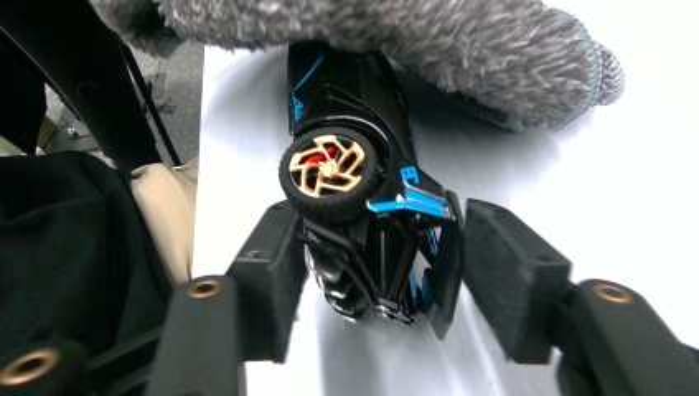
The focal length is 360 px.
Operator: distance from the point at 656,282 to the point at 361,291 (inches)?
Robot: About 4.2 inches.
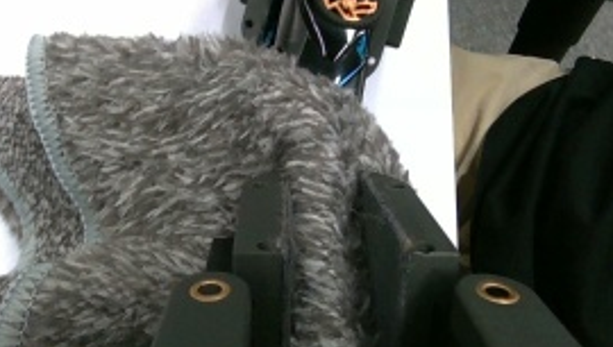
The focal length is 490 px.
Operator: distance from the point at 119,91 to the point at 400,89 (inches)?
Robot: About 5.2 inches.
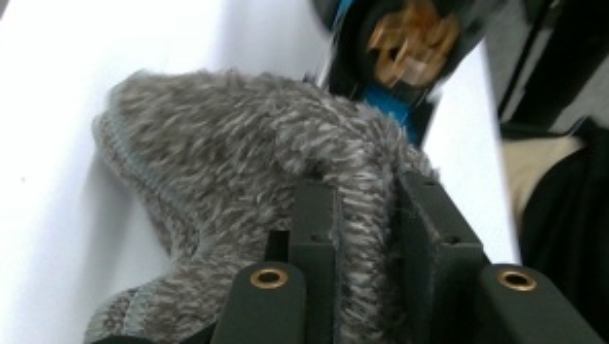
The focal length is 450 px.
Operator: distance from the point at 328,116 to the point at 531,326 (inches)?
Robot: About 2.7 inches.
